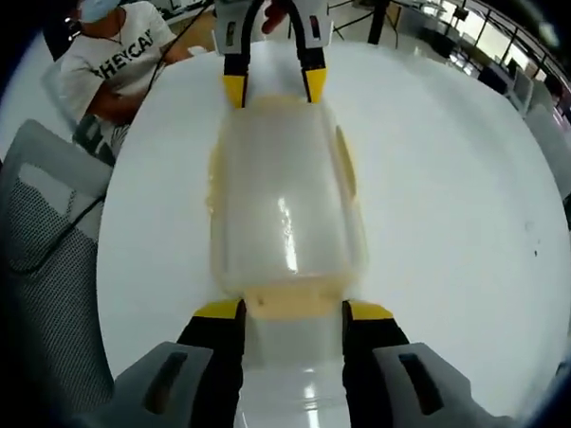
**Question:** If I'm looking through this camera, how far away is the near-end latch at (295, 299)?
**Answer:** 12.7 centimetres

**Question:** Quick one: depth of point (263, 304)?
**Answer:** 12.6 centimetres

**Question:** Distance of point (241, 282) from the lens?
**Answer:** 13.3 centimetres

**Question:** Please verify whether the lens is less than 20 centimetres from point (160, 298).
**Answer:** Yep

